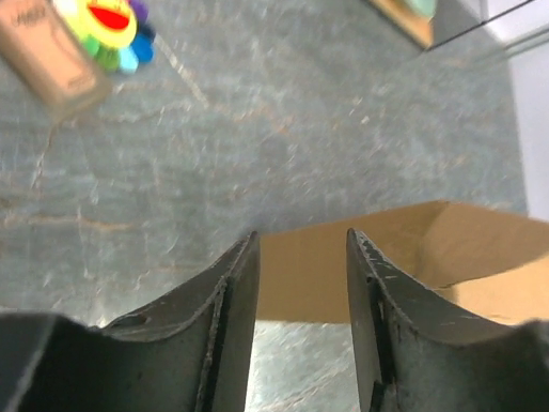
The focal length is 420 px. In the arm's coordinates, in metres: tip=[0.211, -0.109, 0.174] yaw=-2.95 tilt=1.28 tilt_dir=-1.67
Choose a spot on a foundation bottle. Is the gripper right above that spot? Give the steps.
Foundation bottle: at (25, 28)
Where the gripper would land: (123, 273)
Error right in the image: about -0.082 m
Error up in the image: about 0.126 m
Image right, in the arm's axes = (cos(yaw), sin(yaw)) = (cos(-2.95), sin(-2.95)) = (-0.982, -0.190)
Image up, in the arm's axes = (-sin(yaw), cos(yaw)) = (0.190, -0.982)
Move = error right * image right + error up * image up = -0.082 * (-0.982, -0.190) + 0.126 * (0.190, -0.982) = (0.104, -0.108) m
New position = tip + move = (0.211, -0.109) + (0.104, -0.108) = (0.315, -0.217) m
Distance to move = sqrt(0.104^2 + (-0.108)^2) = 0.150 m
Lined up (within 0.02 m)? 0.150 >= 0.02, so no
